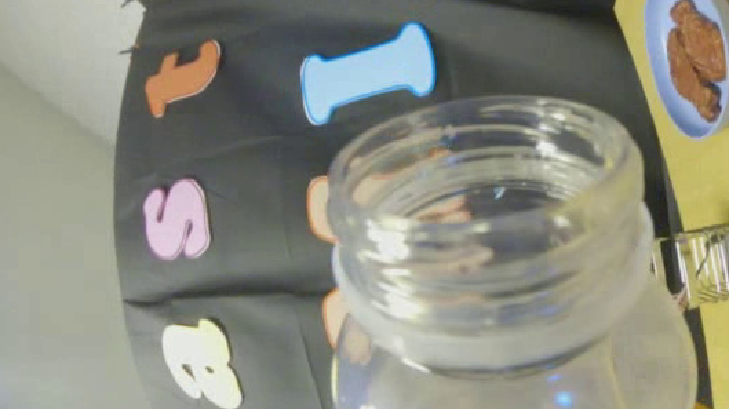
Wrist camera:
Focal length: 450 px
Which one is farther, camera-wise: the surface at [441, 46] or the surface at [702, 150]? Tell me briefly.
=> The farther one is the surface at [441, 46].
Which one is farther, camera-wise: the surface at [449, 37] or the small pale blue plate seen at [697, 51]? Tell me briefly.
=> The farther one is the surface at [449, 37].
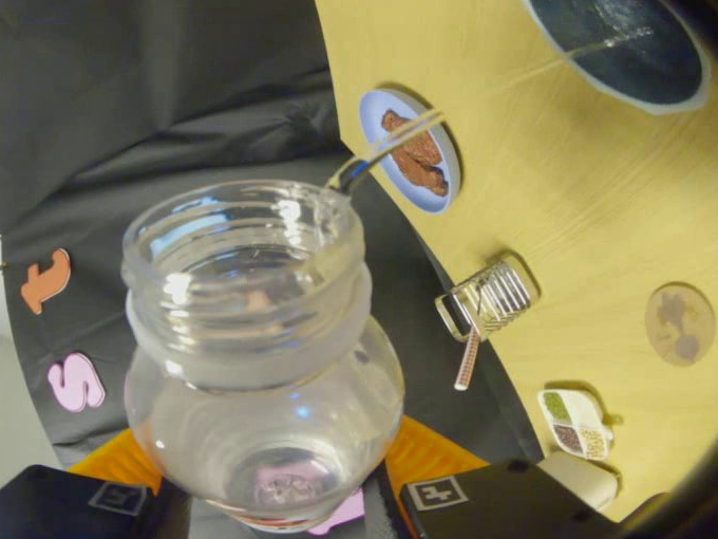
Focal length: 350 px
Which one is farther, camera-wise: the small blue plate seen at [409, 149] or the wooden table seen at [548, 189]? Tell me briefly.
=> The farther one is the small blue plate.
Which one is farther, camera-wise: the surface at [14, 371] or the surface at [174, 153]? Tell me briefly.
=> The farther one is the surface at [14, 371].
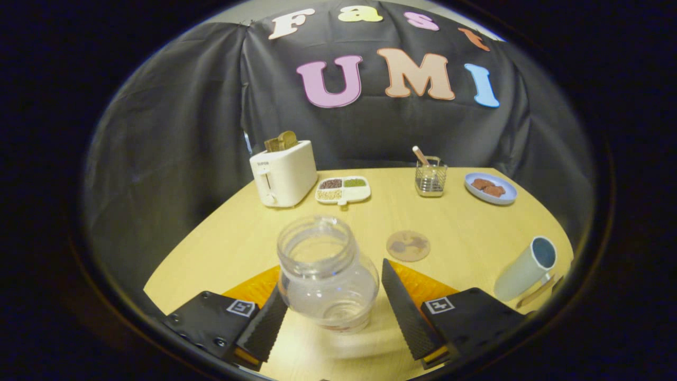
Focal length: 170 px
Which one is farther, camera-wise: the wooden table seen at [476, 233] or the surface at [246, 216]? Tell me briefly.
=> The farther one is the surface at [246, 216].
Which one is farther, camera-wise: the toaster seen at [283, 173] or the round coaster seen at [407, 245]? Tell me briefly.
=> The farther one is the toaster.
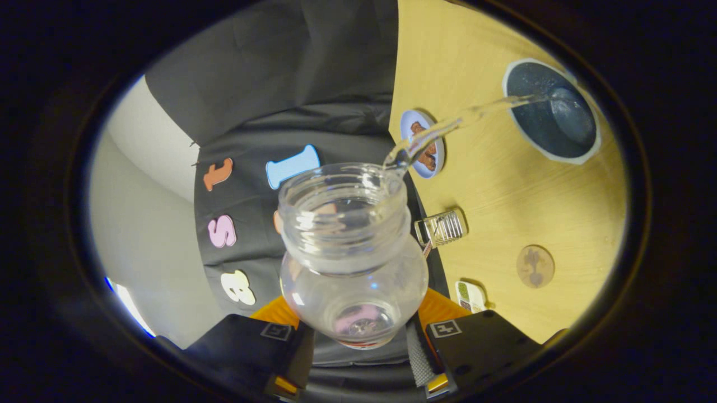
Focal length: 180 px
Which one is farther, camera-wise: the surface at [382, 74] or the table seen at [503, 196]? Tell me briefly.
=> The farther one is the surface at [382, 74].
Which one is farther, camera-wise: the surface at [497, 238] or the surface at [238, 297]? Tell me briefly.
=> The farther one is the surface at [238, 297].
